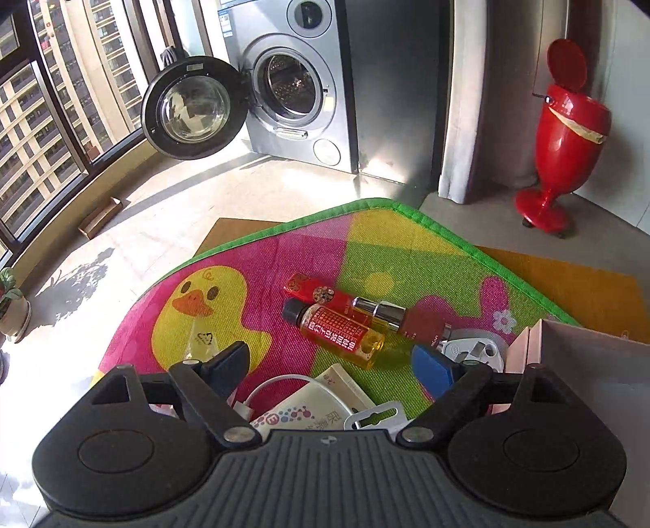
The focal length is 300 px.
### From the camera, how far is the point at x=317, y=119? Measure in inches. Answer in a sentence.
The distance between the lens and the point at x=317, y=119 is 44.1in.

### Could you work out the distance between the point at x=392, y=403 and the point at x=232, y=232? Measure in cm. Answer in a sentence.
The Euclidean distance from the point at x=392, y=403 to the point at x=232, y=232 measures 25.5cm.

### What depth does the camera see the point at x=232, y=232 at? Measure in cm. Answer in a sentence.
The camera is separated from the point at x=232, y=232 by 34.0cm.

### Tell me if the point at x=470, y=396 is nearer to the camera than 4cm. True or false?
False.

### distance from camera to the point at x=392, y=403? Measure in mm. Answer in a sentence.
Relative to the camera, the point at x=392, y=403 sits at a depth of 199mm.

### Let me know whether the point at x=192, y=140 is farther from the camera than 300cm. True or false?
False.

